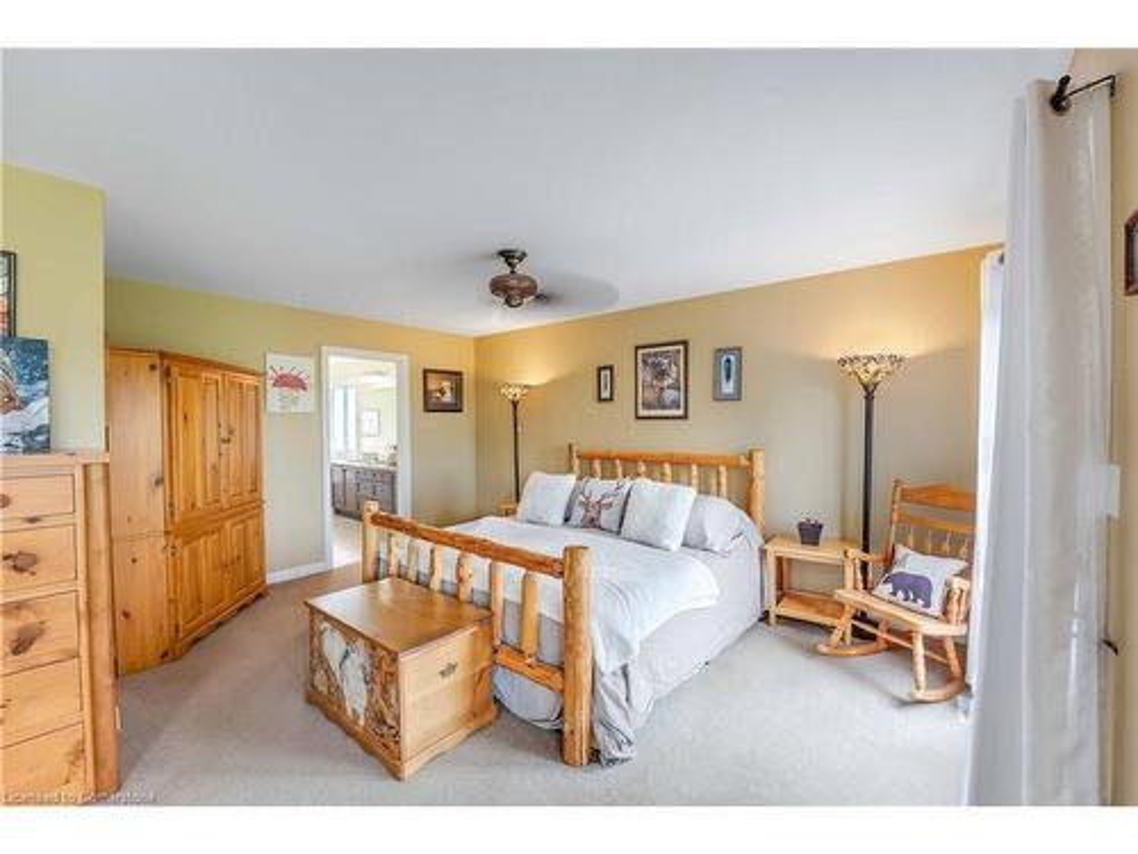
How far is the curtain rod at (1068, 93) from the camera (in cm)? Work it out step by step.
Edges: (1048, 99), (1117, 76)
Real size ≈ 15.6 cm
Size in the image = sqrt((1117 - 1048)^2 + (99 - 76)^2) = 73 px
Focal length ≈ 480 px
Depth = focal length * real size / size in the image = 480 * 15.6 / 73 = 102.6 cm
